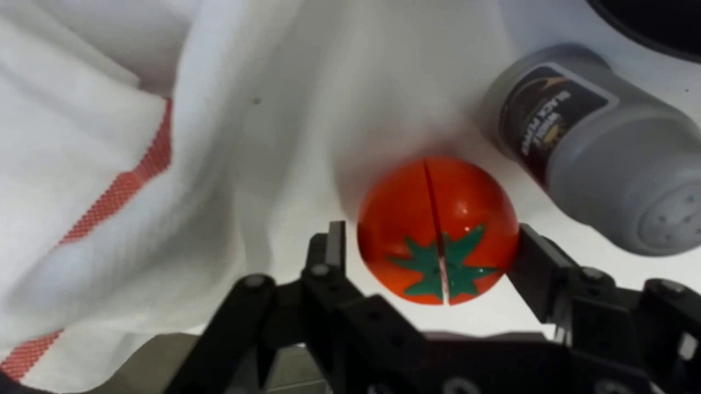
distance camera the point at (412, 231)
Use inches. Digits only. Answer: 5.5
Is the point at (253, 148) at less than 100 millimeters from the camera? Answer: no
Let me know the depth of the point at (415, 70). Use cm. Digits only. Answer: 14.8
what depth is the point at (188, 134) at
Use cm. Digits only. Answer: 8.2
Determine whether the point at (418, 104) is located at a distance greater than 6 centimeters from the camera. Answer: yes
